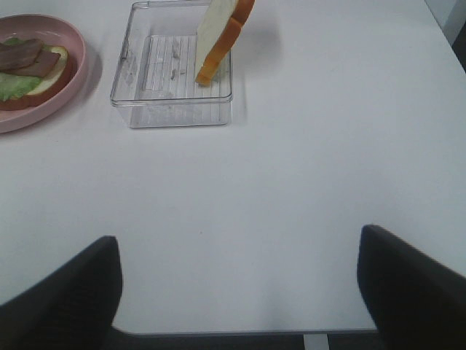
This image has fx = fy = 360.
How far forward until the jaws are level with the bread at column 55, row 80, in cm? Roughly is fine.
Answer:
35cm
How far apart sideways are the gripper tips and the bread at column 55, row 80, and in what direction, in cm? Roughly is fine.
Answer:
21cm to the left
